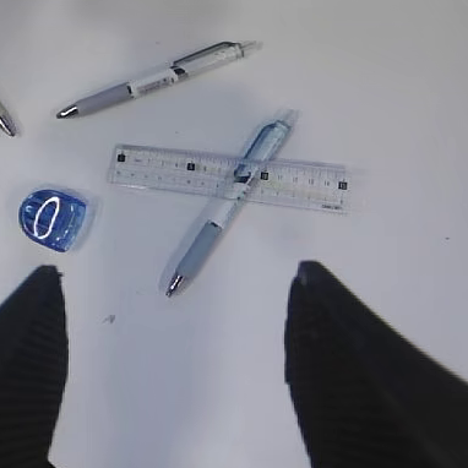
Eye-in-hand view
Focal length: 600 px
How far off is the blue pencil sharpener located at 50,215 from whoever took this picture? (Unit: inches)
About 15.4 in from the camera.
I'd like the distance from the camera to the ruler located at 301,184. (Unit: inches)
I'd say 15.6 in.
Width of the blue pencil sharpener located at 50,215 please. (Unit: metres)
About 0.042 m across.
